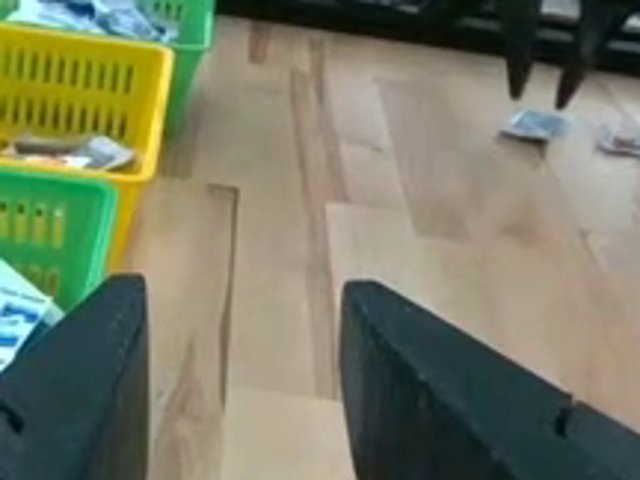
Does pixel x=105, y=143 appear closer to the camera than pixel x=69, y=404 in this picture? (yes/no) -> no
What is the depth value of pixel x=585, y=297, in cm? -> about 48.4 centimetres
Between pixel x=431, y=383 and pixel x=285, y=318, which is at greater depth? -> pixel x=285, y=318
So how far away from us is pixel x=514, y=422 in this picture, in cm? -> about 7.6 centimetres
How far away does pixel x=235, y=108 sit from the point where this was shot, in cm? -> about 58.0 centimetres
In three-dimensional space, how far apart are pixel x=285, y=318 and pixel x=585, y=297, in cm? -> about 15.4 centimetres
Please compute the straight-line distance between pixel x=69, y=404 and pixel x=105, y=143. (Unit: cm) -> about 42.2 centimetres
